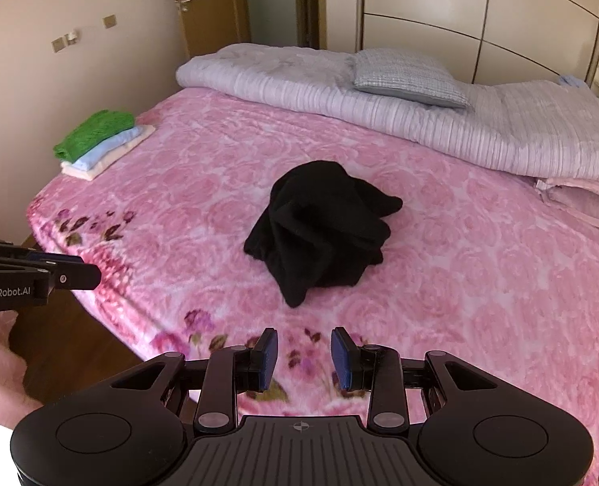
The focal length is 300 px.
camera range to pixel (409, 201): 68.1 centimeters
camera range to pixel (274, 302): 50.0 centimeters
camera range to pixel (252, 207): 67.5 centimeters
